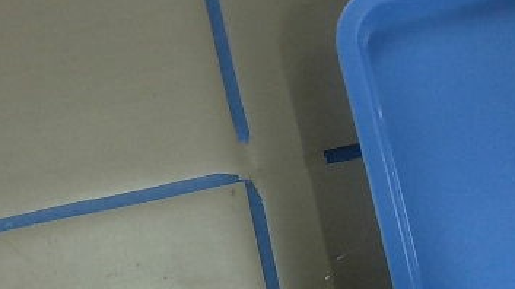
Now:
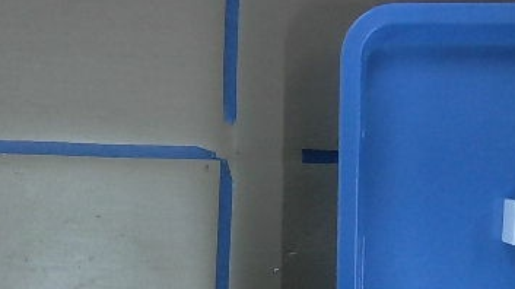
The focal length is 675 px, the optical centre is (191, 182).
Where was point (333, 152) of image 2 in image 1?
[354, 146]
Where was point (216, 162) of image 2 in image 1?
[241, 184]
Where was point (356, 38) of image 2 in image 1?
[348, 28]
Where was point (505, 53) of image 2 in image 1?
[508, 3]
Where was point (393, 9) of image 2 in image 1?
out of view
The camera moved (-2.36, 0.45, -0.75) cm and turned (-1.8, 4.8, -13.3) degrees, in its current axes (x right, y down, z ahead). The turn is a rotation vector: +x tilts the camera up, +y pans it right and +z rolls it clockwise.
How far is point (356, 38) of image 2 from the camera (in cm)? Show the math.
Same point in image 1: (348, 28)
Lens distortion: small
Corrected for the turn = (348, 28) rotated by (1.8, -4.8, 13.3) degrees = (324, 42)
Parallax in x = 324 - 356 = -32 px
Pixels from centre = 324 - 191 = 133 px
Depth = (focal length · move right - pixels from centre · move ahead) / parallax = (675 · (-2.36) - 133 · (-0.75)) / (-32) = (-1593 - (-99.75)) / (-32) = -1493.25 / (-32) = 46.7 cm
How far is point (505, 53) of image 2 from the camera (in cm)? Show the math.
Same point in image 1: (508, 3)
Lens distortion: small
Corrected for the turn = (508, 3) rotated by (1.8, -4.8, 13.3) degrees = (477, 57)
Parallax in x = 477 - 505 = -28 px
Pixels from centre = 477 - 191 = 286 px
Depth = (focal length · move right - pixels from centre · move ahead) / parallax = (675 · (-2.36) - 286 · (-0.75)) / (-28) = (-1593 - (-214.5)) / (-28) = -1378.5 / (-28) = 49.2 cm
